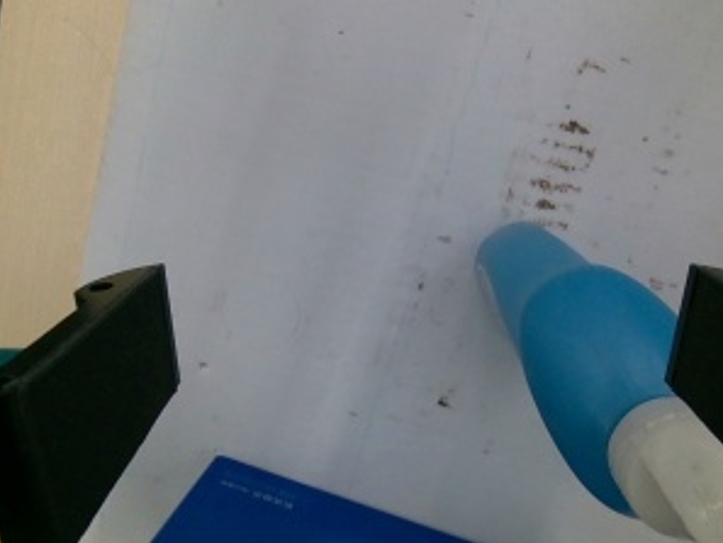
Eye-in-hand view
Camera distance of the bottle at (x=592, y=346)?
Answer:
6.1 in
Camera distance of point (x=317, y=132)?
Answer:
12.3 in
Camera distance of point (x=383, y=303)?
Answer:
12.8 in
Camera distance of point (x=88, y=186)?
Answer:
13.6 in
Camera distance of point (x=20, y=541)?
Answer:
2.5 in
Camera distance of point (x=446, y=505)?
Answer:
13.6 in
